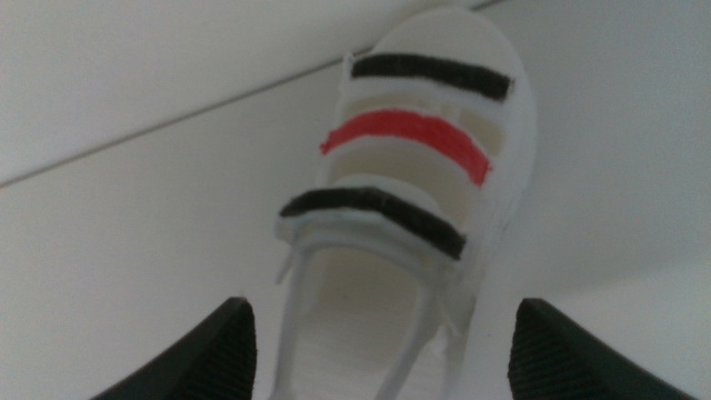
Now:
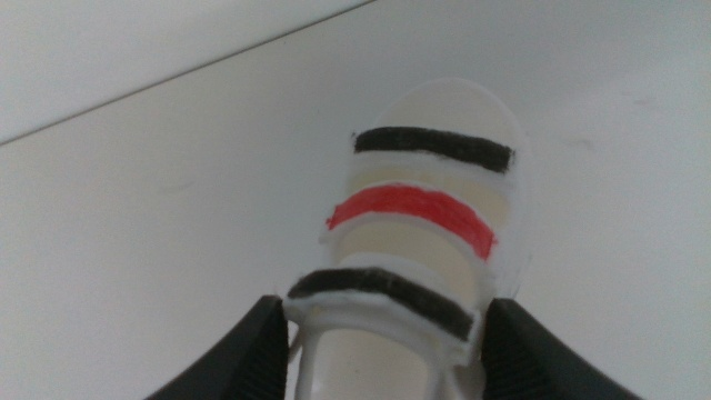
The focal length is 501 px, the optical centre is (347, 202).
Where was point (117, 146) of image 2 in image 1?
[255, 142]
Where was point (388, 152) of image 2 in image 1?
moved
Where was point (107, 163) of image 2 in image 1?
[243, 163]
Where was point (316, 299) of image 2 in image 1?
moved
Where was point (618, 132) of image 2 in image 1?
out of view
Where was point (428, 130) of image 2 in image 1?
moved
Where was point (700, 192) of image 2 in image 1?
out of view
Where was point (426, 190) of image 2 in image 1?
moved
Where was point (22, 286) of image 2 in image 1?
[141, 302]
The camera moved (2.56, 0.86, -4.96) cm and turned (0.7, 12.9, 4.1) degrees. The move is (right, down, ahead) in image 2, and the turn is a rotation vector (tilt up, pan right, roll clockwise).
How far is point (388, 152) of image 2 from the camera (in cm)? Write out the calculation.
In image 1: it moved, so can't triangulate
Depth ≈ 11.3 cm
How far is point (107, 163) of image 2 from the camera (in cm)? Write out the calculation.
In image 1: (243, 163)
Lens distortion: small
With the camera's turn undone = (243, 163) rotated by (-0.7, -12.9, -4.1) degrees = (115, 179)
Shift in y = 179 - 163 = 16 px
Pixels from centre = 179 - 202 = -23 px
Depth = (focal length × move down - pixels from centre × move ahead) / shift = (501 × 0.86 - (-23) × (-4.96)) / 16 = (430.86 - 114.08) / 16 = 316.78 / 16 = 19.8 cm
